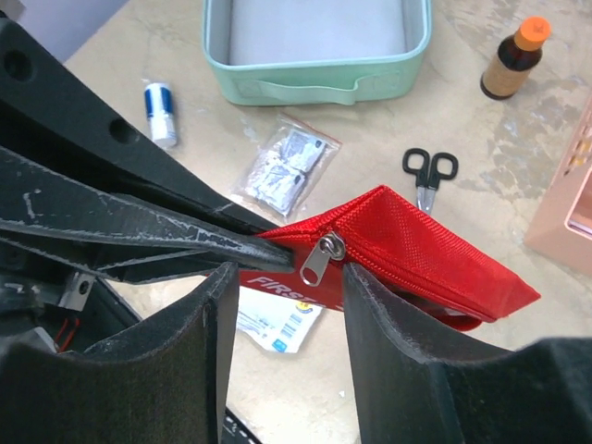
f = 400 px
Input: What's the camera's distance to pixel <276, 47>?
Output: 53.4 centimetres
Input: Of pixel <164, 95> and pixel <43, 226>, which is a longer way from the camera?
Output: pixel <164, 95>
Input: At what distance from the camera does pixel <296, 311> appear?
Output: 43.7 centimetres
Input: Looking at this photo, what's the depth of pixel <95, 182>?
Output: 13.3 centimetres
